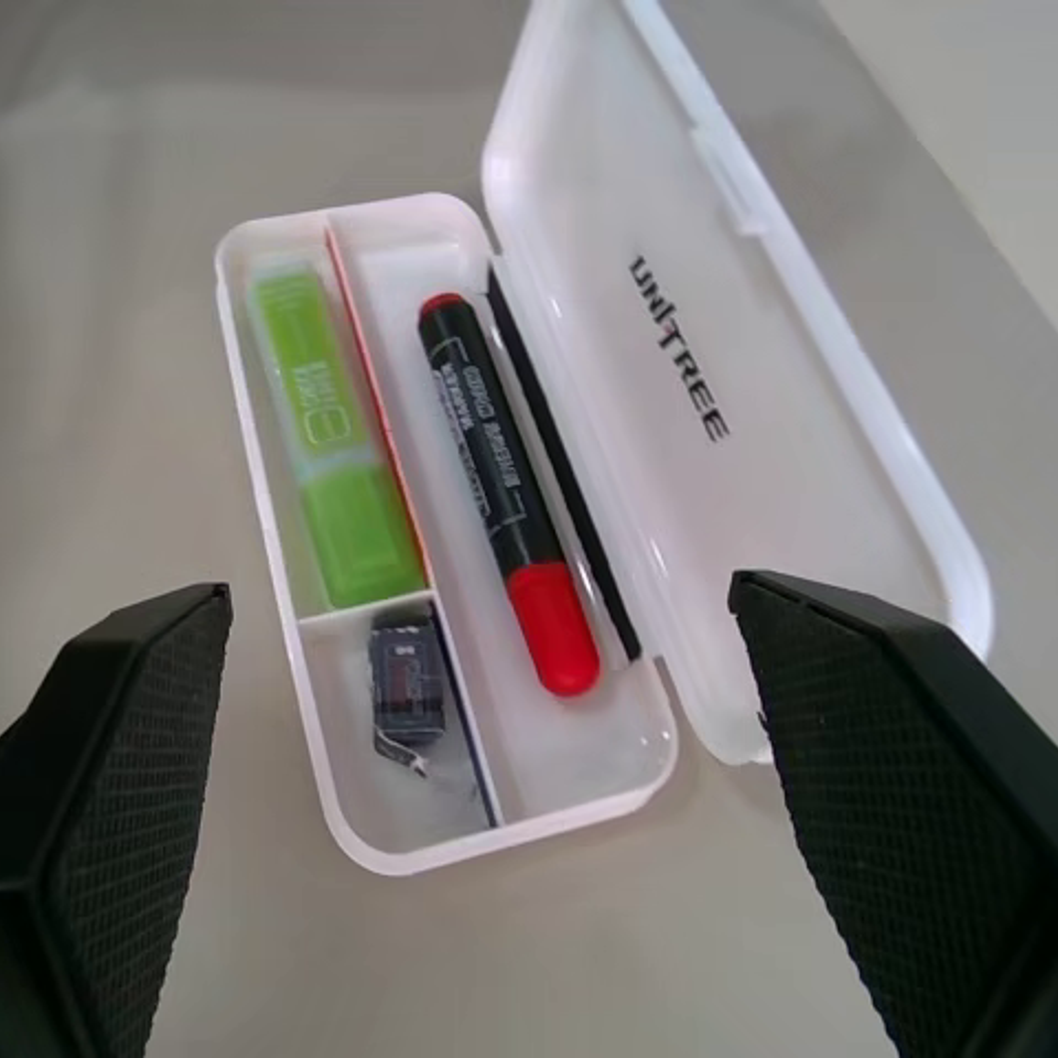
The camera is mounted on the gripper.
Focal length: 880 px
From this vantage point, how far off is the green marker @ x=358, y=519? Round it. 23 cm
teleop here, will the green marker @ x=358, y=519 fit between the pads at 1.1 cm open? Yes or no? No
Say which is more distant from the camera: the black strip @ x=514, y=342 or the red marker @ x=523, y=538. The black strip
